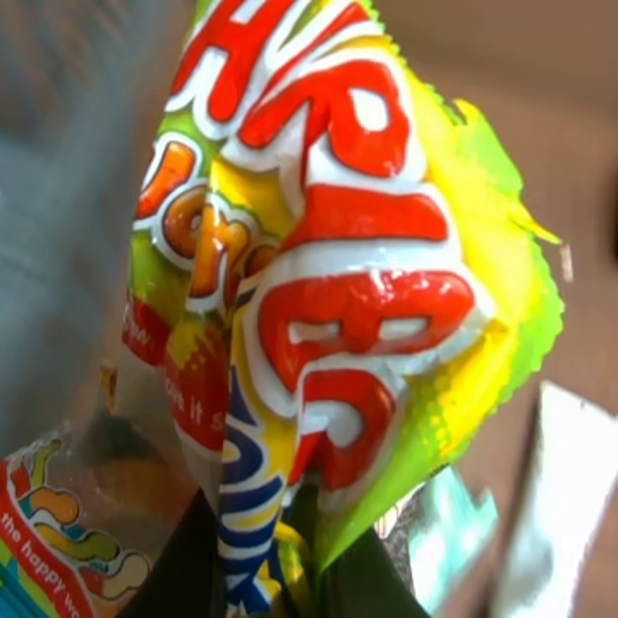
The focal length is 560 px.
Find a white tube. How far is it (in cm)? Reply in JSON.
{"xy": [582, 443], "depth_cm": 46.6}
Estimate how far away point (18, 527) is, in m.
0.104
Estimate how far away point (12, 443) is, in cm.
40.5
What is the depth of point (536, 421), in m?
0.471
